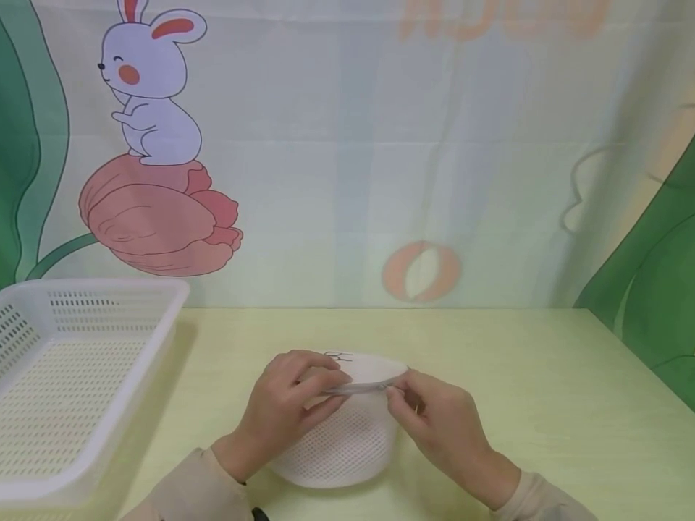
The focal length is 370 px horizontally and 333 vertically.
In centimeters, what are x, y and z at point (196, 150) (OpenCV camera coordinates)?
(-21.1, -17.1, 52.5)

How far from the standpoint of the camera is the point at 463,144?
1.833 ft

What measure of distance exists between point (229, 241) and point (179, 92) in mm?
244

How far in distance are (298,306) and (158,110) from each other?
40.6cm

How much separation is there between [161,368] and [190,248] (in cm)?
21.0

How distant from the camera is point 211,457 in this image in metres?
0.340

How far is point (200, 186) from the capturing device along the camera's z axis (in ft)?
1.833

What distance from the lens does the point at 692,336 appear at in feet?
1.666

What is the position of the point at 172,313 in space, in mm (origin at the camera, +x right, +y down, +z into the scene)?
(-240, 80, 514)

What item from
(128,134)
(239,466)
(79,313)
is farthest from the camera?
(79,313)

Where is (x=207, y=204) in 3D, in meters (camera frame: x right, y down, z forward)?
(-0.215, -0.096, 0.574)

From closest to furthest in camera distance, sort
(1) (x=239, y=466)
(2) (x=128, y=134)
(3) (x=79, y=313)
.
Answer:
(1) (x=239, y=466) → (2) (x=128, y=134) → (3) (x=79, y=313)

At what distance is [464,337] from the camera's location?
65.4 cm

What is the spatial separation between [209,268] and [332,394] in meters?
0.375

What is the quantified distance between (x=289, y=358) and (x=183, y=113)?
38.4 cm

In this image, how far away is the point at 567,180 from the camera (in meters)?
0.585

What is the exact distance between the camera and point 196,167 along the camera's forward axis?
0.541 metres

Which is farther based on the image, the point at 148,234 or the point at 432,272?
the point at 432,272

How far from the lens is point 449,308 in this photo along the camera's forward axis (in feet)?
2.418

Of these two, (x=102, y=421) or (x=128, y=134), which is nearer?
(x=102, y=421)

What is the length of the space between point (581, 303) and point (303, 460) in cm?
62.3

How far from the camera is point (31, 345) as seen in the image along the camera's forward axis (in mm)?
569

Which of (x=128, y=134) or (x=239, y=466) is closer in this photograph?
(x=239, y=466)
